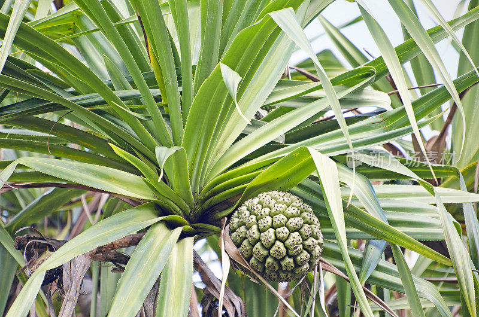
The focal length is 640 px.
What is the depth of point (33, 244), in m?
1.58
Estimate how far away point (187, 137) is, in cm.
146.4
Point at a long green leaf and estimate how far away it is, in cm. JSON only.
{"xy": [305, 45], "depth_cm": 119.4}
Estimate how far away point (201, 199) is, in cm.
154.6
